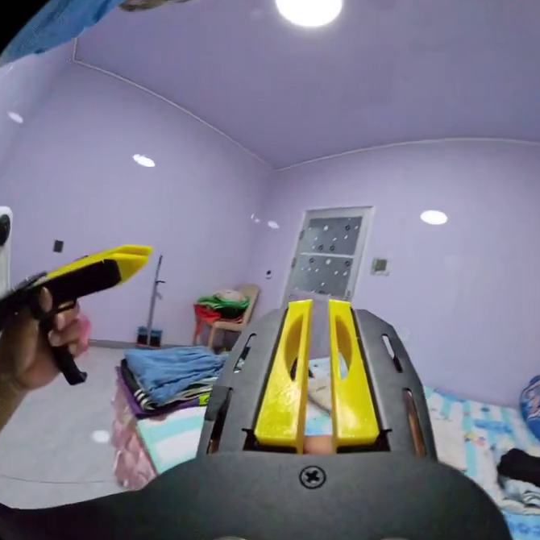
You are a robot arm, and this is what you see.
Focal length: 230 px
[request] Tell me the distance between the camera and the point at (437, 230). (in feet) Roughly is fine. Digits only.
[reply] 4
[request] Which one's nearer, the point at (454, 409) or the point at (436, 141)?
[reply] point at (454, 409)
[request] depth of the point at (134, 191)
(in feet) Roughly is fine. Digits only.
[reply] 7
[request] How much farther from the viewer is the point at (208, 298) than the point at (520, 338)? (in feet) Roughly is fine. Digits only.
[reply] 5
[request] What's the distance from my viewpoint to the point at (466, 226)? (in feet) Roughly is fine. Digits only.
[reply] 4
